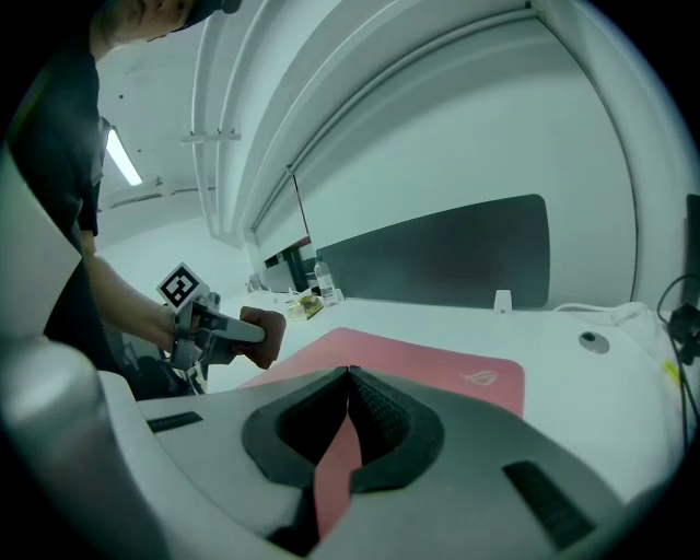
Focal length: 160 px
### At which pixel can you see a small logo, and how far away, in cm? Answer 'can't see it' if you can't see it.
(479, 376), 19 cm

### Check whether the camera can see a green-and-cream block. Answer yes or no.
No

